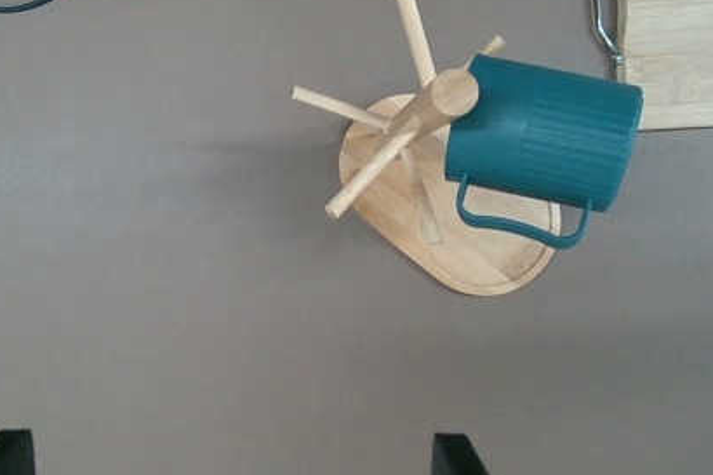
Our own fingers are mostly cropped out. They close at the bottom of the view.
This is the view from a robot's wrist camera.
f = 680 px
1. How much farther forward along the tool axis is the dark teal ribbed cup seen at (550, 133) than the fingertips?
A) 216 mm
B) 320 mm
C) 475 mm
A) 216 mm
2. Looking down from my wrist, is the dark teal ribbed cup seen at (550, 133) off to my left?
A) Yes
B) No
B) No
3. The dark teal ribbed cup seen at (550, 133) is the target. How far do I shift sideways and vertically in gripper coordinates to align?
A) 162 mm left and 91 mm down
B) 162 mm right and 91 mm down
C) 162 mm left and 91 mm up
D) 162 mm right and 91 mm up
D) 162 mm right and 91 mm up
